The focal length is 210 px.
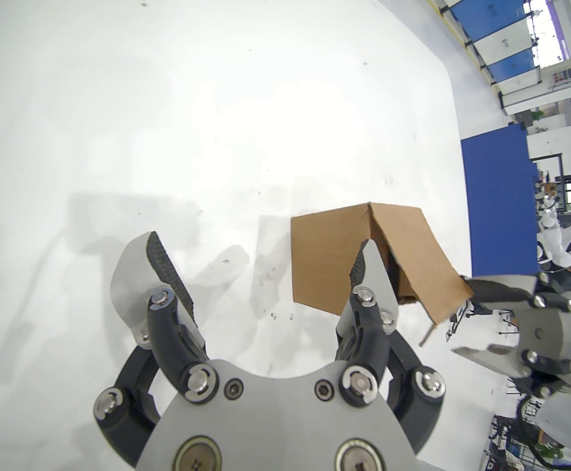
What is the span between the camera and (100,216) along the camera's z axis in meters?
0.119

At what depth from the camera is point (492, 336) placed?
12.118 ft

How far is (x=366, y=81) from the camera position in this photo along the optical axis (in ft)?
0.934

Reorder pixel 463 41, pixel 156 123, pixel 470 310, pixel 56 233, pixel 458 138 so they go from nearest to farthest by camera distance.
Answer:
pixel 56 233 < pixel 156 123 < pixel 458 138 < pixel 470 310 < pixel 463 41

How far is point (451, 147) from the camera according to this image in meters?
0.481

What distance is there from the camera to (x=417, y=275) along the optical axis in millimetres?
127

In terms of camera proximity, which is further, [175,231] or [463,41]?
[463,41]

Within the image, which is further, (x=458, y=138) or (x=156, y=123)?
(x=458, y=138)

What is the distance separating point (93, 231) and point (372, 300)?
149 millimetres

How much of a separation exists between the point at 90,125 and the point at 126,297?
0.110m

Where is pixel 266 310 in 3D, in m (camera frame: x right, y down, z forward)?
(-0.010, 0.059, 0.183)

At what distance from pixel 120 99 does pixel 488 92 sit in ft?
22.499

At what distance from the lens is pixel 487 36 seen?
3.092 metres

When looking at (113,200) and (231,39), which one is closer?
(113,200)

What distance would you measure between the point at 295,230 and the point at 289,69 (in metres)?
0.161

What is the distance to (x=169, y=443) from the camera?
0.050 metres

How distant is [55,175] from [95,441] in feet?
0.508

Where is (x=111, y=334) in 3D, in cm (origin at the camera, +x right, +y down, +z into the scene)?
(-9.8, 5.5, 12.0)

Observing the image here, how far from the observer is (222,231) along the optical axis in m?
0.162

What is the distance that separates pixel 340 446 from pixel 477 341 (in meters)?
4.485

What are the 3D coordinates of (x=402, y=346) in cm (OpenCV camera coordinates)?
(4.7, 3.9, 7.8)

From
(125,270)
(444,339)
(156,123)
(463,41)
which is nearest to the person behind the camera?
(125,270)

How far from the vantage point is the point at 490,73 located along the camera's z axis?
13.303 feet
